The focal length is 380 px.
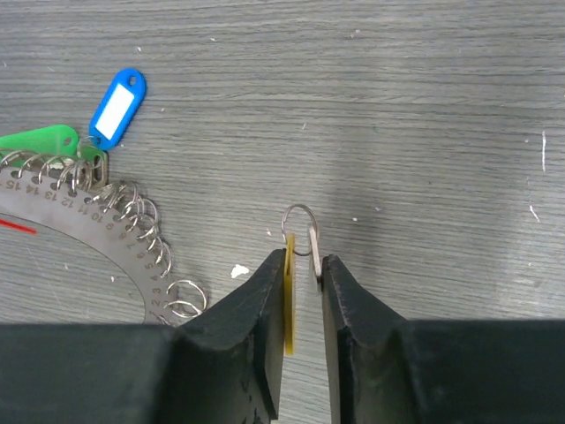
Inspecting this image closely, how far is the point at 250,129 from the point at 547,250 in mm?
148

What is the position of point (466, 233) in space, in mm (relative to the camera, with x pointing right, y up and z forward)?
(83, -10, 165)

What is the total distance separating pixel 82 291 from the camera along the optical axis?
0.241 m

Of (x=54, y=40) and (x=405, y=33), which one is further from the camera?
(x=54, y=40)

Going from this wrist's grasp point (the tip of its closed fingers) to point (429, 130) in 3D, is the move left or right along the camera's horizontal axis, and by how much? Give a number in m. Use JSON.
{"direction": "right", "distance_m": 0.057}

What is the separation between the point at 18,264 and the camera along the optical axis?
0.257m

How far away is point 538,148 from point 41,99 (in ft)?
0.883

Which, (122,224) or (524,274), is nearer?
(524,274)

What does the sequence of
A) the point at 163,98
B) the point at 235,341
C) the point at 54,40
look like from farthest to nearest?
the point at 54,40 → the point at 163,98 → the point at 235,341

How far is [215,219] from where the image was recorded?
20.6 cm

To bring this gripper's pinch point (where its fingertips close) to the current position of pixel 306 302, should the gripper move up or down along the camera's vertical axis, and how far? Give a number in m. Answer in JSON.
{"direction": "down", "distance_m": 0.026}

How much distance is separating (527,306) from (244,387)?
143 millimetres

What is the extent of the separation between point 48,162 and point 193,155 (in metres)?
0.080

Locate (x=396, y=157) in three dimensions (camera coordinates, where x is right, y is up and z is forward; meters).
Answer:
(0.053, 0.025, 0.172)

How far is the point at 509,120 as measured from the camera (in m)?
0.155

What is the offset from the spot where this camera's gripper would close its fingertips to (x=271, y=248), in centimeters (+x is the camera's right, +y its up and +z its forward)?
(-1.4, 0.1, 4.8)

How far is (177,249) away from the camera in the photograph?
0.216m

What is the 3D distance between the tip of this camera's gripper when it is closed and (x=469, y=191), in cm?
8.1

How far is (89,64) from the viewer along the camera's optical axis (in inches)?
8.86

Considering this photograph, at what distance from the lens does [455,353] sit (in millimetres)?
32

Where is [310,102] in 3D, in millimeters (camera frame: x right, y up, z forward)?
(14, 52, 184)

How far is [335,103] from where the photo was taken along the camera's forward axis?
0.180 meters

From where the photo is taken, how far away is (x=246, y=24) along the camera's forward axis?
0.191 m

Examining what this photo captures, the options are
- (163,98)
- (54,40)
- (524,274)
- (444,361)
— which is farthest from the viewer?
(54,40)

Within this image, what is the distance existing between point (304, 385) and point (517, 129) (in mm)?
160

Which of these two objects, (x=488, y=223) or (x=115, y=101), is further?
(x=115, y=101)
